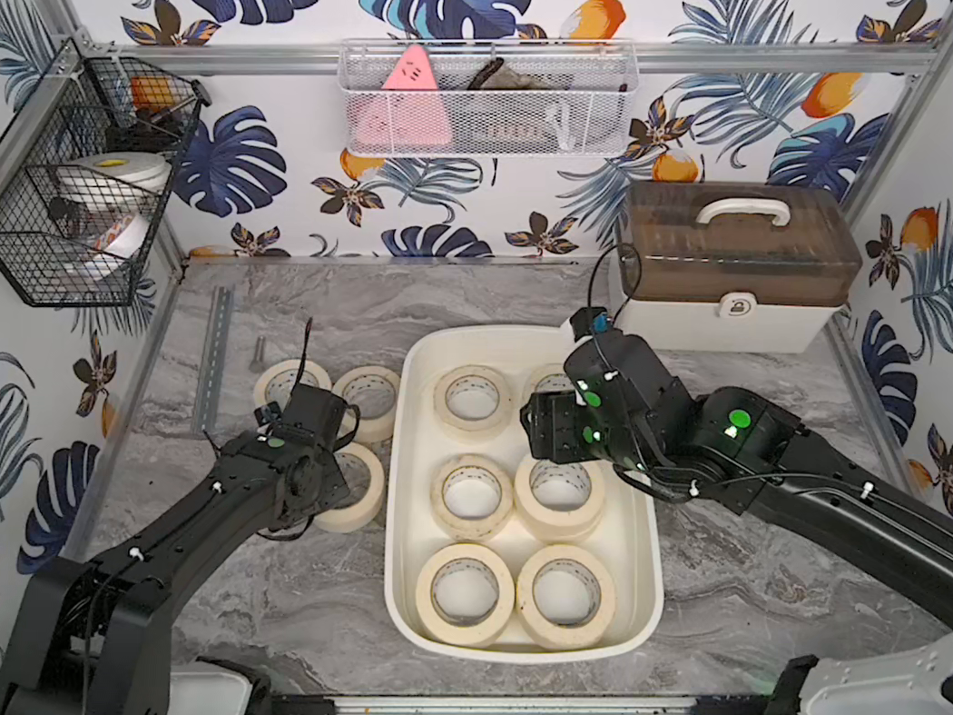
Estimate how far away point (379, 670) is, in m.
0.81
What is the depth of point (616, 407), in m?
0.54
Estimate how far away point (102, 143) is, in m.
0.94
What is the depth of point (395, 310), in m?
1.16
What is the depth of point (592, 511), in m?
0.86
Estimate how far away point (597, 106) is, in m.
0.96
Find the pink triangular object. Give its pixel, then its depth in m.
(409, 112), 0.886 m
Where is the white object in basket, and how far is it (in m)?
(101, 197), 0.822 m
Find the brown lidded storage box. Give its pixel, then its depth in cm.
(741, 267), 97.0 cm
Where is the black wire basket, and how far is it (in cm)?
(71, 198), 82.4 cm
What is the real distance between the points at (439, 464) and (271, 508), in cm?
37.9
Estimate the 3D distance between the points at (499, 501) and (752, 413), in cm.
47.1
